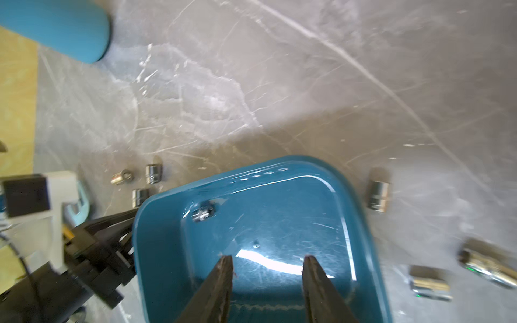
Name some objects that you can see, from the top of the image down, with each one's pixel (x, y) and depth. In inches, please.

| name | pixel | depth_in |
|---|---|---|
| silver metal socket | [377, 201] | 6.6 |
| silver metal socket | [206, 210] | 9.3 |
| blue plastic bin | [268, 216] | 8.6 |
| silver metal socket | [433, 289] | 6.4 |

